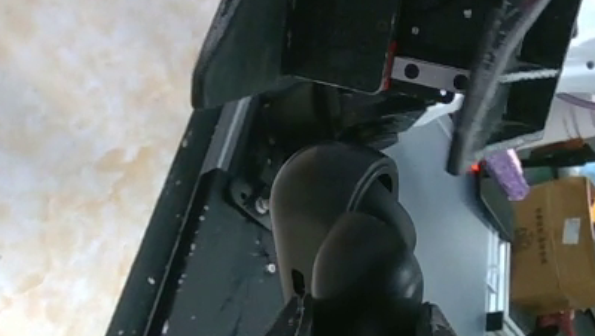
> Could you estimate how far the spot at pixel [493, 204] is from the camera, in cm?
99.0 cm
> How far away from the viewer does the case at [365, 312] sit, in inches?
4.7 in
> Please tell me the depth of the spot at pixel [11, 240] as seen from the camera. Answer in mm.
377 mm
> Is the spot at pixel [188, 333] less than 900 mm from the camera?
yes
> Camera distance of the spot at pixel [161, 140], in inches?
19.3 in
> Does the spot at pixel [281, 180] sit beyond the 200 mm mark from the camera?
no
